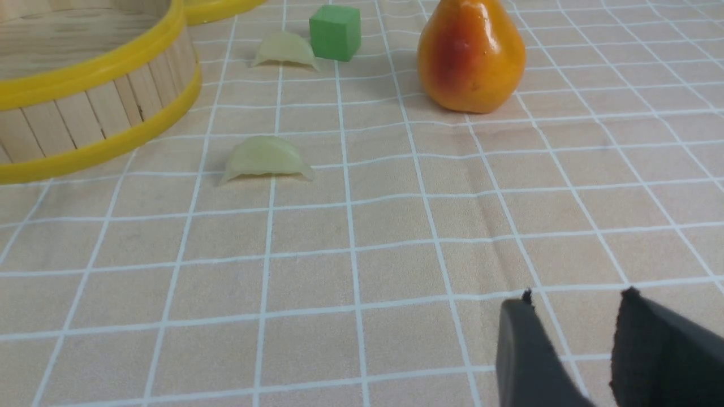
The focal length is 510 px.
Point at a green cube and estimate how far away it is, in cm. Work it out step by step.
Location: (335, 21)
Opposite edges: (310, 33), (360, 33)
Size in the image = 360 - 310 = 50 px
Actual size ≈ 4.4 cm
Depth = focal length · actual size / size in the image = 510 · 4.4 / 50 = 44.9 cm
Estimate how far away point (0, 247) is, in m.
0.294
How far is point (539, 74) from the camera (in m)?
0.433
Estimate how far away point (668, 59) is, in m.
0.448
